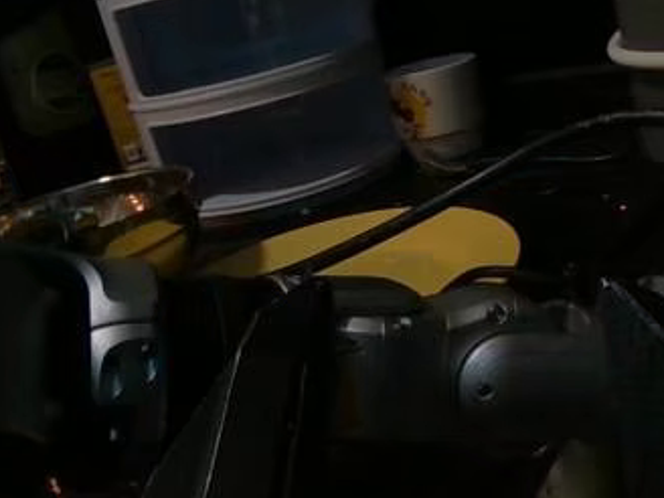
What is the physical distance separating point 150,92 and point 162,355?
50.7 centimetres

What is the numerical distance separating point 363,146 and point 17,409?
539 millimetres

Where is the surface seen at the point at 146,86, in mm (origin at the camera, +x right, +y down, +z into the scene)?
(-154, -137, 690)

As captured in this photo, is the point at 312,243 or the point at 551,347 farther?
the point at 312,243

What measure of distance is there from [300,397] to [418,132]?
0.641 metres

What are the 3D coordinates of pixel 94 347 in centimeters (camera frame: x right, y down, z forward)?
(-6.1, 2.5, 21.9)

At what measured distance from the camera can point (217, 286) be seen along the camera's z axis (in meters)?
0.246

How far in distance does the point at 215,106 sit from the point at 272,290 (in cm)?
42.3

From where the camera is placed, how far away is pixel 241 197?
708mm

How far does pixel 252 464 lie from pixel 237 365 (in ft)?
0.049

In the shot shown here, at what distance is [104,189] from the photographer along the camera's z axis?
59.2cm

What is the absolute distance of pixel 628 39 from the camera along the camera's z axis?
52.7 centimetres

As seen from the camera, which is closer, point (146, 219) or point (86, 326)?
point (86, 326)

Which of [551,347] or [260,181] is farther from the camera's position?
[260,181]

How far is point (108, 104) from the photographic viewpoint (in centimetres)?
94.2

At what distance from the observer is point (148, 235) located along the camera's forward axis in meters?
0.491

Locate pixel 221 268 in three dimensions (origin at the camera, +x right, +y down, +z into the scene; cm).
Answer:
(-7.2, 1.1, 54.8)

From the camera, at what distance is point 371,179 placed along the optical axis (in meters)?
0.706

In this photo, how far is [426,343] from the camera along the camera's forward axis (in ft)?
0.845

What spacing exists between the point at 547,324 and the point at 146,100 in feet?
1.673

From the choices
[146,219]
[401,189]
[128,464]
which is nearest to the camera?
[128,464]

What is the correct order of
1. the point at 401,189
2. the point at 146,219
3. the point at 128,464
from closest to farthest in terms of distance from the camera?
1. the point at 128,464
2. the point at 146,219
3. the point at 401,189

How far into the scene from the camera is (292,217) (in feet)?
2.213
